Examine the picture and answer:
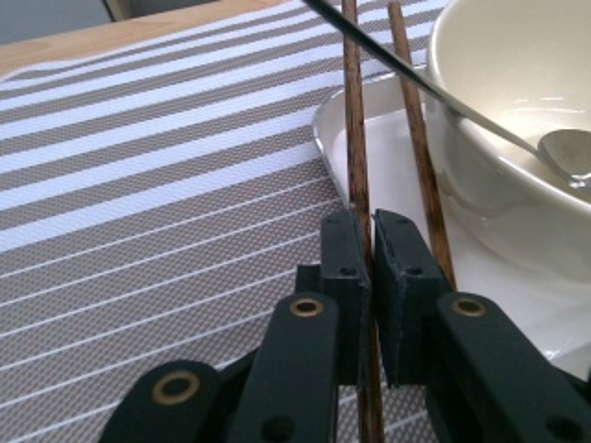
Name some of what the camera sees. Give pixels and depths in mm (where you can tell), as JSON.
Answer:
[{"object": "metal spoon", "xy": [578, 161], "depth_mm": 153}, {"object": "square plate", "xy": [375, 157]}]

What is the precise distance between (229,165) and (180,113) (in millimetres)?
47

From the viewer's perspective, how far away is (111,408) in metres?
0.134

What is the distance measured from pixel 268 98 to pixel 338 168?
0.063 meters

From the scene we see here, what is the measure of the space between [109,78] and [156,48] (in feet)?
0.117

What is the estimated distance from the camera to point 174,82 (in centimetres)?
22.4

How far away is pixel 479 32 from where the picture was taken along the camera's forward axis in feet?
0.460

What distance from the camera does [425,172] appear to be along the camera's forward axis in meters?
0.141

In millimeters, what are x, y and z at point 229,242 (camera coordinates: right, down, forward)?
(-26, 9, 165)

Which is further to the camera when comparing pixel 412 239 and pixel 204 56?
pixel 204 56

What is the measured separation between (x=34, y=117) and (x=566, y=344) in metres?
0.261

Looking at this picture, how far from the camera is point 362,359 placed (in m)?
0.078

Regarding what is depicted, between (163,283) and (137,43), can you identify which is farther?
(137,43)

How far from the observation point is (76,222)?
0.176 m

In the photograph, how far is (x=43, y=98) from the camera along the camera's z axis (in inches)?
8.79

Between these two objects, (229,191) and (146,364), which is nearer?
(146,364)

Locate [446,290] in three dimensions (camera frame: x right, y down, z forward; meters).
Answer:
(0.028, 0.013, 0.073)

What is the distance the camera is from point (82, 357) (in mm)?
144
